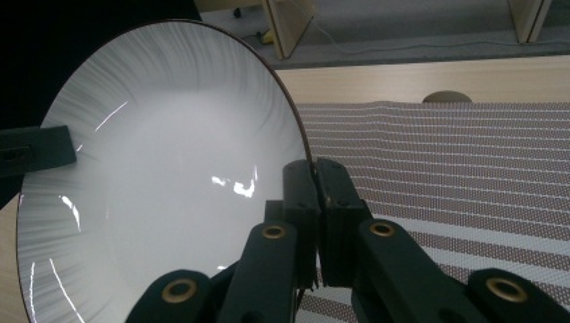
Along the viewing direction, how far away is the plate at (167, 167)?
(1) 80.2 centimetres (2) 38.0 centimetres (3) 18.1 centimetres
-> (3) 18.1 centimetres
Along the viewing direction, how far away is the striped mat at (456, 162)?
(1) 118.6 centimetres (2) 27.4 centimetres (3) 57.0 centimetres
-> (2) 27.4 centimetres
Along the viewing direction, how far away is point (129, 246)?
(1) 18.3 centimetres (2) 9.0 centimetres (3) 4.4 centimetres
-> (1) 18.3 centimetres
